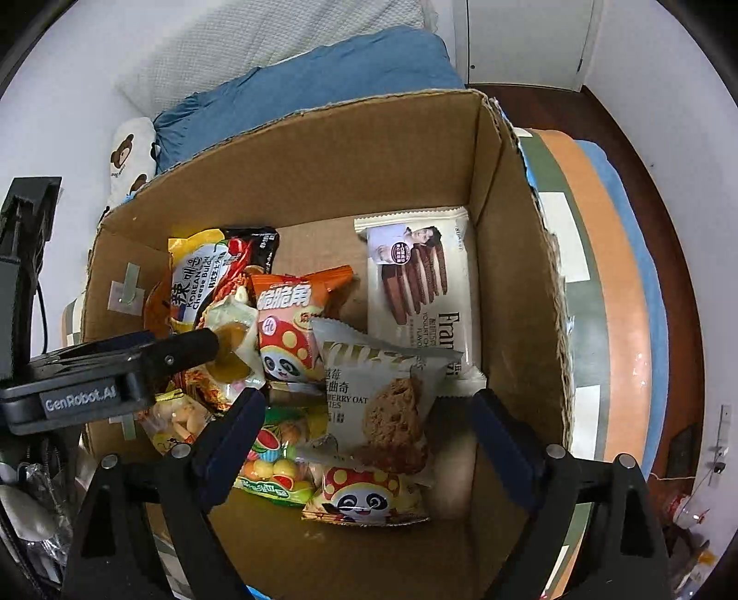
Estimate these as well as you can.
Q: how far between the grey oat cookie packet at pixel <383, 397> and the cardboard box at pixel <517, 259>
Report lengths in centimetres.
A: 8.7 cm
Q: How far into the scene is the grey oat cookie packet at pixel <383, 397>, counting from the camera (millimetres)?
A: 130 mm
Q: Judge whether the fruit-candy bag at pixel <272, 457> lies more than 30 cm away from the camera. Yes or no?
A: no
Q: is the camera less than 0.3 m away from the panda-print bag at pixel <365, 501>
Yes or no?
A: yes
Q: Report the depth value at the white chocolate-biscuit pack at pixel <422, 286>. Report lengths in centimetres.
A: 16.0 cm
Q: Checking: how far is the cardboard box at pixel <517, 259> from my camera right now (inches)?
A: 4.3 in
